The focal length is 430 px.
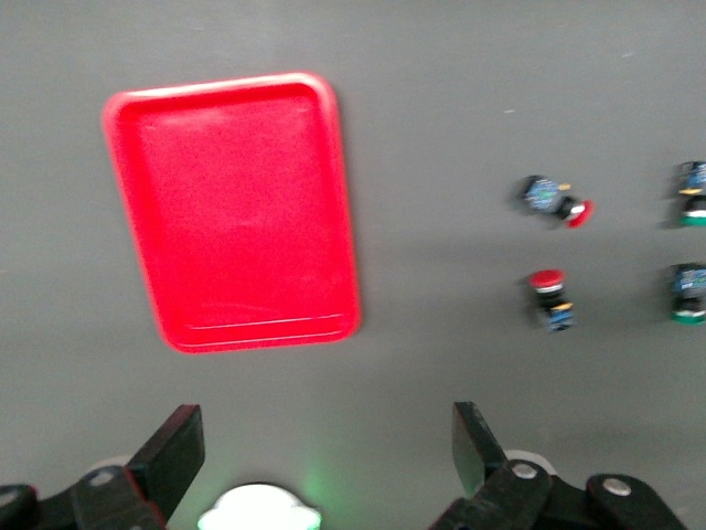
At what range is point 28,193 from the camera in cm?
53.3

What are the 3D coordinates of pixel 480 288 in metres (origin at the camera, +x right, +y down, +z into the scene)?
(0.167, 0.026, 0.576)

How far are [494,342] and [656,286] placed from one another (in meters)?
0.23

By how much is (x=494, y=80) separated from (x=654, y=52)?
18.4 cm

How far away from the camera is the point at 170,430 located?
130 millimetres

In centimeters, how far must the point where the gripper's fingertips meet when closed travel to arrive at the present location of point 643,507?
10.3

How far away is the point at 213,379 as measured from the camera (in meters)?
0.62

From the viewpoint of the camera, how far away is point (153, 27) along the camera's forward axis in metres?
0.48

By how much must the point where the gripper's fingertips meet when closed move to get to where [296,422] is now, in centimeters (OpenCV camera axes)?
(-8.0, 16.6, 47.5)

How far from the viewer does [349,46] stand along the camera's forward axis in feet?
1.59

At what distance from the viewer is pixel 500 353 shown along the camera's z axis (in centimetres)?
60.5

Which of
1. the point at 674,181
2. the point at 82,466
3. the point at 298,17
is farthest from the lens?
the point at 82,466

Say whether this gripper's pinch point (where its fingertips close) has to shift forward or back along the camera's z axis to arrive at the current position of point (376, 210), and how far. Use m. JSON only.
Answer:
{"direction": "forward", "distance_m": 0.378}

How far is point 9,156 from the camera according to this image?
1.702 feet

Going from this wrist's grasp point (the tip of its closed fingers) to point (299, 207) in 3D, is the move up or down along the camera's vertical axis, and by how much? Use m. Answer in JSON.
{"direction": "up", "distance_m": 0.141}

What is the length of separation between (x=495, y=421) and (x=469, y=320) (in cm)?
17.3

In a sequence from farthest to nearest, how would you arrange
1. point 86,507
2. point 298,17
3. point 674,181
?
point 674,181 → point 298,17 → point 86,507

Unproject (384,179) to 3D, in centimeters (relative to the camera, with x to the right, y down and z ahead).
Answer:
(3.5, -11.2, 53.1)

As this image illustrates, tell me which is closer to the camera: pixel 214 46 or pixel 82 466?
pixel 214 46

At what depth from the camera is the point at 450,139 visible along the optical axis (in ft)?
1.70

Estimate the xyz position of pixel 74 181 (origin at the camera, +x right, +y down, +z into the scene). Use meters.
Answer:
(-0.352, -0.110, 0.529)

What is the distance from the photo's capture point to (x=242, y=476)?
67.0 centimetres

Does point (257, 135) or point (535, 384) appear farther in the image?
point (535, 384)

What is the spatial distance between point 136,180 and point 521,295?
513mm

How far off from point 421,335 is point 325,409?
0.18 m

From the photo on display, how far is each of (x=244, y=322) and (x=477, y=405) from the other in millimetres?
359

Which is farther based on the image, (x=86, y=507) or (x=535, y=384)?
(x=535, y=384)
